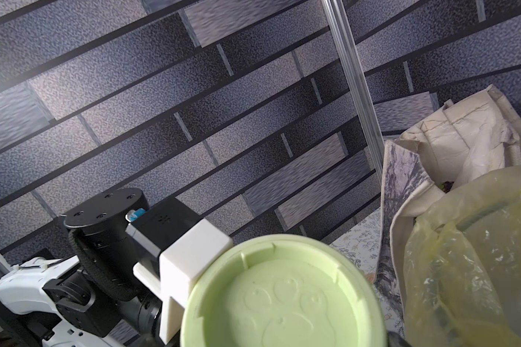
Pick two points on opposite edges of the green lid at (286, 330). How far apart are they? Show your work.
Physical size ≈ 7.2 cm
Edges: (181, 330), (385, 330)
Size in the image = 385 − 181 = 204 px
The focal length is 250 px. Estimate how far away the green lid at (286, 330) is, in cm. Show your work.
Depth = focal length × physical size ÷ size in the image = 250 × 7.2 ÷ 204 = 8.8 cm
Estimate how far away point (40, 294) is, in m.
0.302
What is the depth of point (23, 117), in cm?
52.0
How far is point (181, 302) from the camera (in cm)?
11.4
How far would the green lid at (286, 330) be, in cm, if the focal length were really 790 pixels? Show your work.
Depth = focal length × physical size ÷ size in the image = 790 × 7.2 ÷ 204 = 27.9 cm
